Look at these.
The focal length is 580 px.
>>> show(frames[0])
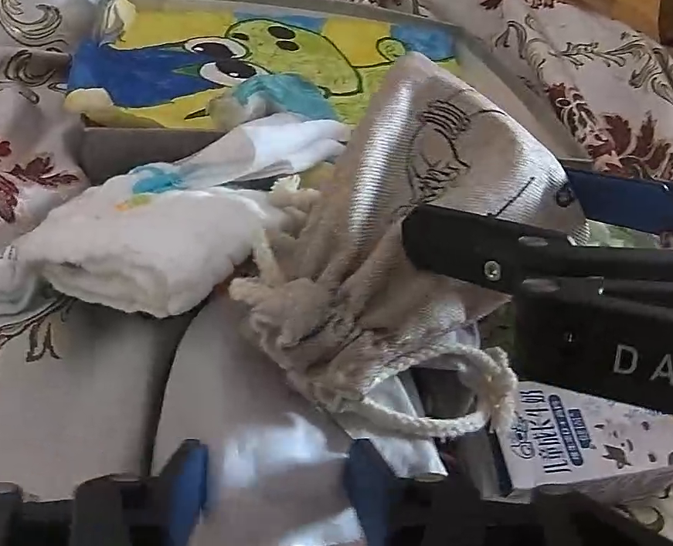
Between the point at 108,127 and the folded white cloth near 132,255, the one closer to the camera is the folded white cloth near 132,255.
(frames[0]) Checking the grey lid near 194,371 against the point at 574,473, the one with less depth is the grey lid near 194,371.
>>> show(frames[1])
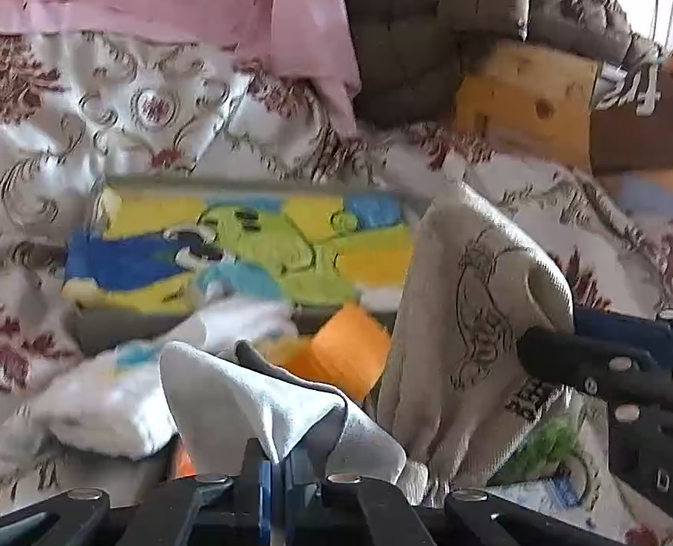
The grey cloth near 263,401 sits 14 cm from the camera.
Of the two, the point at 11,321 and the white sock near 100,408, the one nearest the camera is the white sock near 100,408.
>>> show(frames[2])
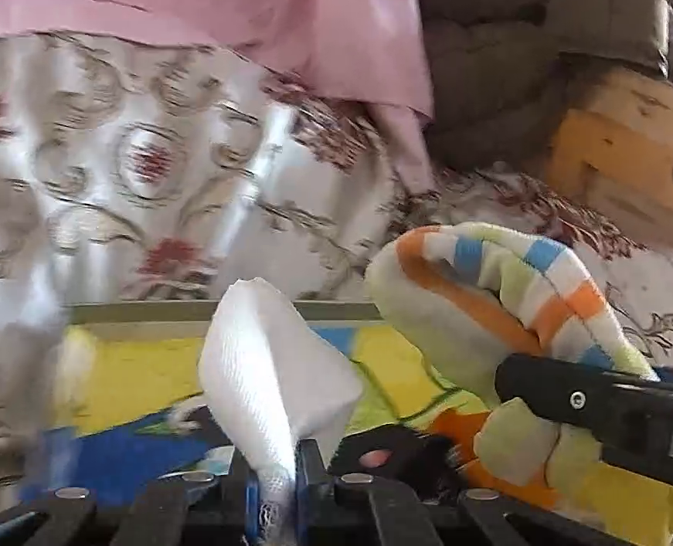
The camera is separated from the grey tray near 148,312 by 35 cm.
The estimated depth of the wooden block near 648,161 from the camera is 55 cm.
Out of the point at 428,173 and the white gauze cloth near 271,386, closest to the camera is the white gauze cloth near 271,386.
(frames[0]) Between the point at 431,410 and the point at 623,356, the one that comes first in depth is the point at 623,356.
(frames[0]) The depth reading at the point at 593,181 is 19 cm.
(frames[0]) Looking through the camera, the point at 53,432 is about 17 cm away.
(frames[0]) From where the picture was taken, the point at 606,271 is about 11 cm away.
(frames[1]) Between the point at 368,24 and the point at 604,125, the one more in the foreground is the point at 604,125.
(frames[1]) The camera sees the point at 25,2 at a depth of 68 cm.
